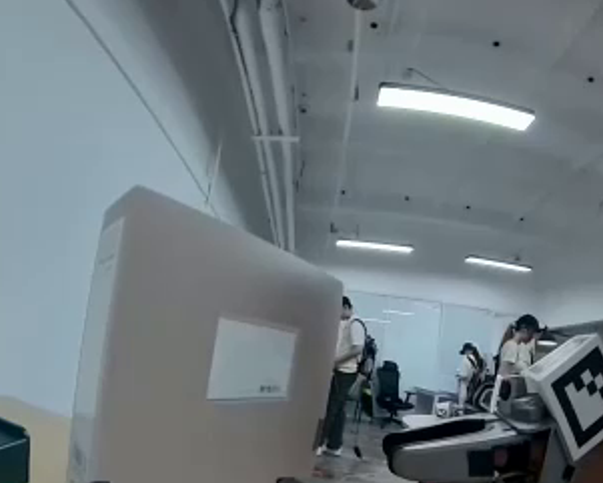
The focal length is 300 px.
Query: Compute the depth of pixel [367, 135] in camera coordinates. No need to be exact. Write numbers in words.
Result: three hundred ninety-six centimetres
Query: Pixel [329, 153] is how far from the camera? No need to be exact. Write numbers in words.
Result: four hundred thirty-nine centimetres
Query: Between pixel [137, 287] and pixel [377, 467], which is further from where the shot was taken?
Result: pixel [377, 467]
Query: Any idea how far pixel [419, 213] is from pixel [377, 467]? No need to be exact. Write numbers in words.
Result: three hundred ninety-five centimetres
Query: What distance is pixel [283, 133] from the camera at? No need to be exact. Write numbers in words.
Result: two hundred fifty-nine centimetres
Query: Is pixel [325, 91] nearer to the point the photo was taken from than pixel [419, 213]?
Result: yes
